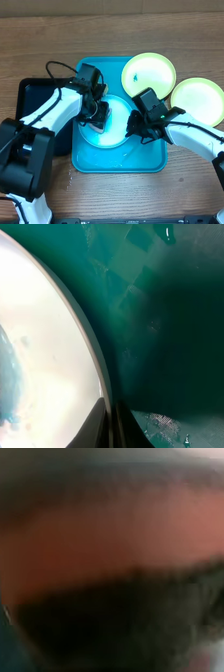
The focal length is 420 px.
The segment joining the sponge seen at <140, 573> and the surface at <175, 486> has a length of 0.02 m.
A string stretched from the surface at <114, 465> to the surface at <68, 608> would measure 0.03 m.
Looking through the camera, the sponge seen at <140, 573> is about 0.08 m away.
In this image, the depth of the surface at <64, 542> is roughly 0.08 m.
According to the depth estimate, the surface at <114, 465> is 0.08 m from the camera.
